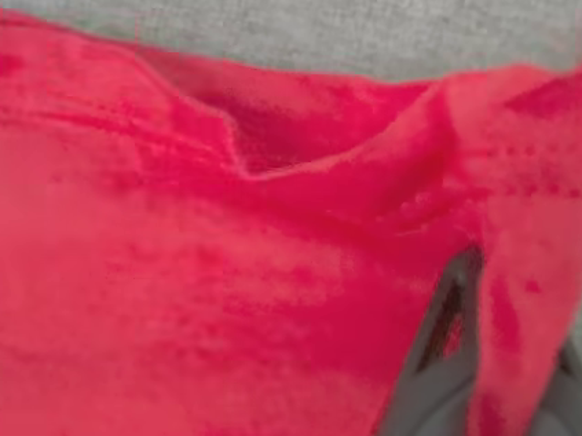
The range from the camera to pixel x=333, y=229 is 15 centimetres.
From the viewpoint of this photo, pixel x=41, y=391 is 16 centimetres away.
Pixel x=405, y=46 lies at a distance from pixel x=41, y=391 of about 11 centimetres.
